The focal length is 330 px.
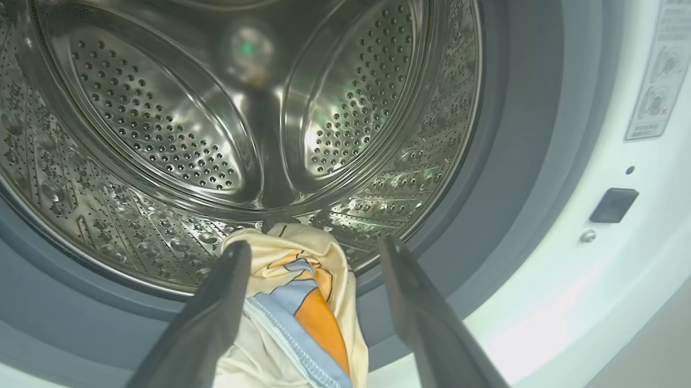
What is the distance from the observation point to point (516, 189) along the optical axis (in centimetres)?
18.9

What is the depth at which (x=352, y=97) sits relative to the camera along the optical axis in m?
0.51

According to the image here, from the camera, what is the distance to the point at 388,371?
0.840ft

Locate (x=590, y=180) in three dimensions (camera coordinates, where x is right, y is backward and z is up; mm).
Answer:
(134, -189, 7)

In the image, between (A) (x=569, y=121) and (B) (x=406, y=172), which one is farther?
(B) (x=406, y=172)

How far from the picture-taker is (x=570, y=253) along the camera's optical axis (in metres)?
0.22

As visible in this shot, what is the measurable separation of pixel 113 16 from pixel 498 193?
463mm

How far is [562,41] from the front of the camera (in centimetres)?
14.2

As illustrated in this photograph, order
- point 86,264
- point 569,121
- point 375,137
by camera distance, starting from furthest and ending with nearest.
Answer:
point 375,137 → point 86,264 → point 569,121

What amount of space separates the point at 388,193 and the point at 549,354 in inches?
11.38

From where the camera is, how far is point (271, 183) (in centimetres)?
54.2

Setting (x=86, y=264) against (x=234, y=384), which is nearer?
(x=234, y=384)

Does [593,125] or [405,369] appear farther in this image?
[405,369]

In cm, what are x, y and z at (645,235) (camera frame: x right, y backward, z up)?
(18.3, -20.8, -2.5)

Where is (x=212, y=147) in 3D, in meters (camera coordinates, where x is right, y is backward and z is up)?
(-0.202, -0.498, 0.070)

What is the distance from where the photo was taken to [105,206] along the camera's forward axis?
396 millimetres

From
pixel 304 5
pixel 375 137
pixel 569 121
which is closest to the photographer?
pixel 569 121

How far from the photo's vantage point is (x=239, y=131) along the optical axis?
1.590 feet

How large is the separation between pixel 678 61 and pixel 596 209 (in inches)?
3.26

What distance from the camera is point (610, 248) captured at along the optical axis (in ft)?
0.72

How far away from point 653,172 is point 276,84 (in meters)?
0.41

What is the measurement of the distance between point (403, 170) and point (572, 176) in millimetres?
320

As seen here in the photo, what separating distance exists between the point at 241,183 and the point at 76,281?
0.33 meters
